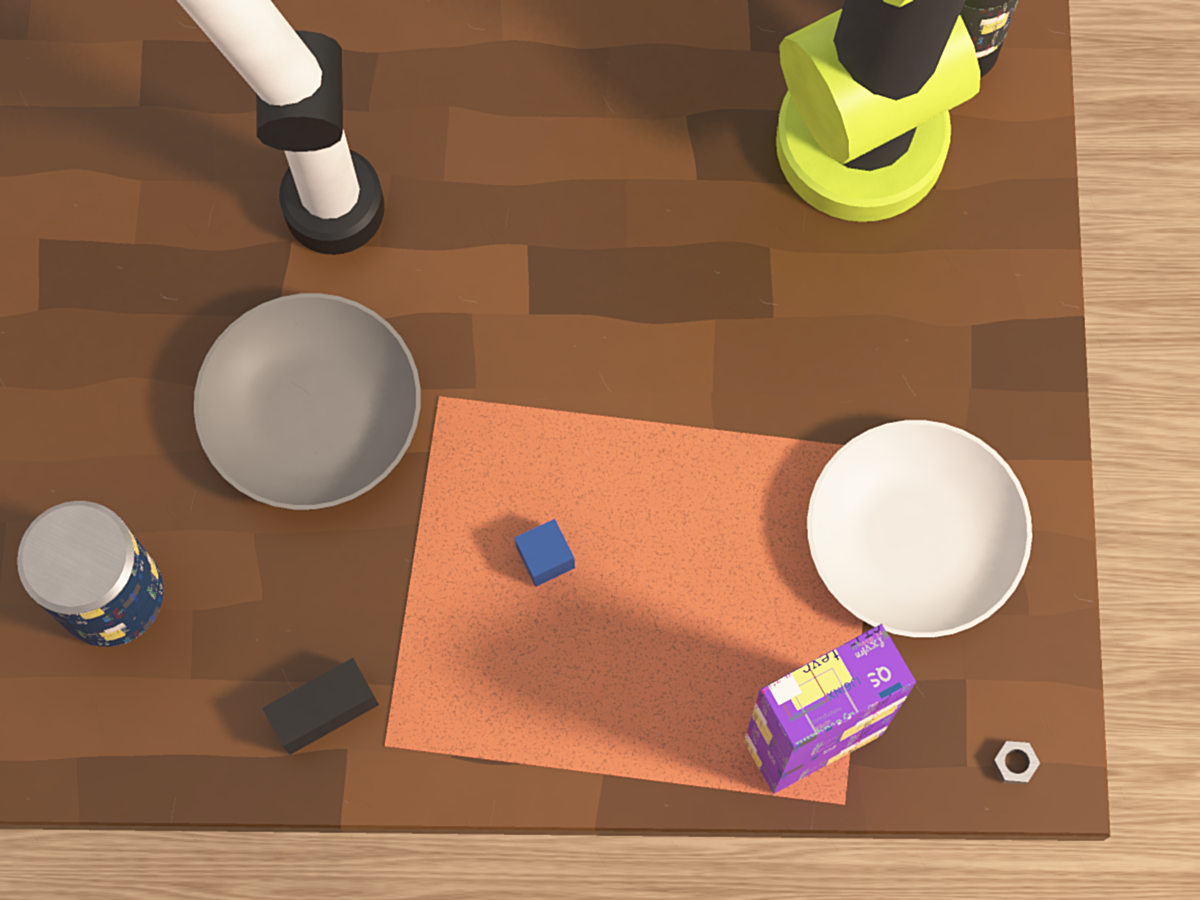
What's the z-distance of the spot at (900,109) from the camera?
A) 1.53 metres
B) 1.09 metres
A
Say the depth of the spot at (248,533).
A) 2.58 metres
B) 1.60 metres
B
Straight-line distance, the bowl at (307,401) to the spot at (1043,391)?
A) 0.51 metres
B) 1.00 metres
A
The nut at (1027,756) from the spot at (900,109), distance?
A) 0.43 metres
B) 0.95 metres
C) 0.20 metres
A
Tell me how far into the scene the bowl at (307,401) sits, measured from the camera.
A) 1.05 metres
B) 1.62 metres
B
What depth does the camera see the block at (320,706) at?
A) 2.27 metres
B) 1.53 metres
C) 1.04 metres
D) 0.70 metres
B
